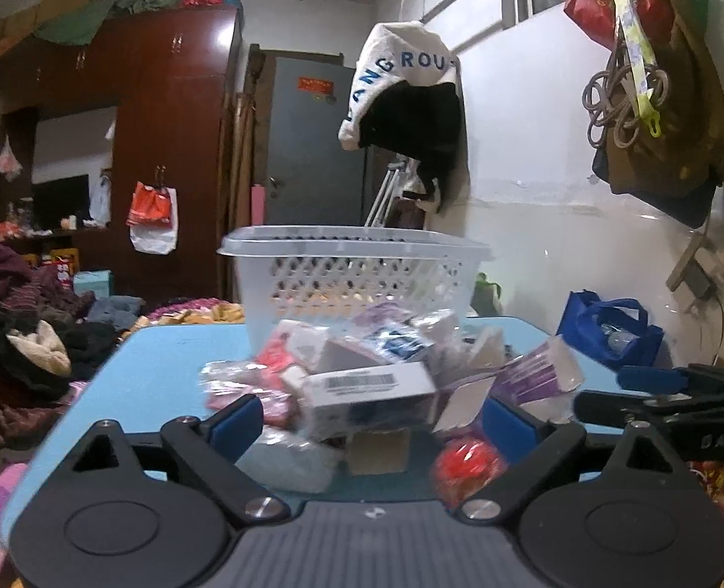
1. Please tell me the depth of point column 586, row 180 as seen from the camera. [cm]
79 cm.
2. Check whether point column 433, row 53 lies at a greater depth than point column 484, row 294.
Yep.
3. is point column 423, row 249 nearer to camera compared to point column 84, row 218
Yep.
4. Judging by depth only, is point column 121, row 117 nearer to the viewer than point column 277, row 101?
Yep.
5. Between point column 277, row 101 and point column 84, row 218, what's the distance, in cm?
170 cm.
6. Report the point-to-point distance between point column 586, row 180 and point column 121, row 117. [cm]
259 cm.
